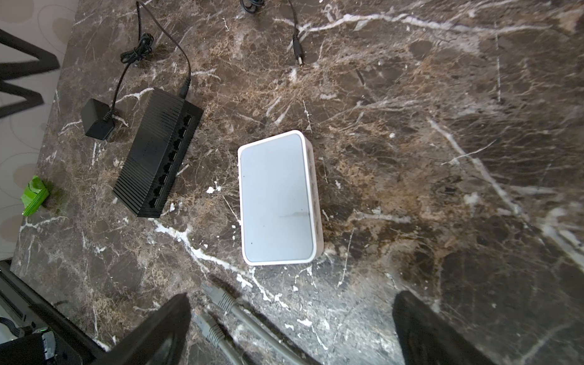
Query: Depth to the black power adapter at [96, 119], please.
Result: 32.4 cm.
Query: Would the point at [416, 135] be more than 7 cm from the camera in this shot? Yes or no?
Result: yes
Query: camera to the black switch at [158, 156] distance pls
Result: The black switch at [158, 156] sits about 24.8 cm away.
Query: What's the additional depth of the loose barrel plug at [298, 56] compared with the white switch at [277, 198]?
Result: 3.6 cm farther.
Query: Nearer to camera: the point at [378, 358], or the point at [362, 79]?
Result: The point at [378, 358] is the nearer one.
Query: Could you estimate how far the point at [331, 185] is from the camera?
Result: Maybe 18.6 cm.
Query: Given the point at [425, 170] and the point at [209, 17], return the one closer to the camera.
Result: The point at [425, 170], I think.
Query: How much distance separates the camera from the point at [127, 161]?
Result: Looks like 27.8 cm.
